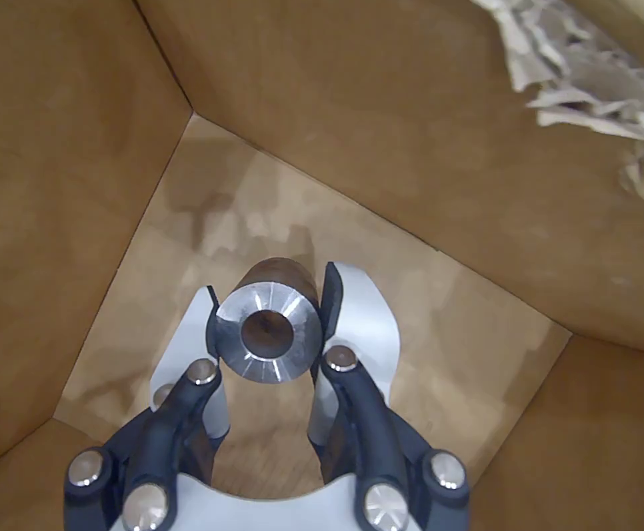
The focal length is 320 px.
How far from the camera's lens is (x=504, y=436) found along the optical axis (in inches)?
9.42

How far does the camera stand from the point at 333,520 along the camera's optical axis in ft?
0.187

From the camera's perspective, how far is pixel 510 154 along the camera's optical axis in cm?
8.9

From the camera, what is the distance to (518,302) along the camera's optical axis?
0.756ft

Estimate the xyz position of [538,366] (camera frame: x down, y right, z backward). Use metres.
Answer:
(0.073, 0.152, -0.238)

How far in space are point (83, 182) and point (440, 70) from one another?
5.05 inches

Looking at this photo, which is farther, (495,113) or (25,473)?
(25,473)

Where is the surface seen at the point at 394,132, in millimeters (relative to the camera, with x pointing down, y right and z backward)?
(-41, 22, -105)

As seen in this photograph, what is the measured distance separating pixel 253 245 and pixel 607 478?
23.5 cm

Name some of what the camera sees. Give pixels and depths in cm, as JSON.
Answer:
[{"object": "short metal cylinder", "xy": [267, 328], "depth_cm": 10.6}, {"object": "bare box floor", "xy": [239, 208], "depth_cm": 19.7}]

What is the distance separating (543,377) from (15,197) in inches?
12.28

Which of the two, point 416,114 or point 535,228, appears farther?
point 535,228

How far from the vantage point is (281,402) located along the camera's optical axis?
209 millimetres

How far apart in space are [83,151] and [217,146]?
91 millimetres

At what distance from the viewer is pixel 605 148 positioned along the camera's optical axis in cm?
7.0

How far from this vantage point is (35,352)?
0.135m

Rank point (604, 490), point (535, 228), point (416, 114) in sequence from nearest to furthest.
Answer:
point (416, 114) → point (535, 228) → point (604, 490)

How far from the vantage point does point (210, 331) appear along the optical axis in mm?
99
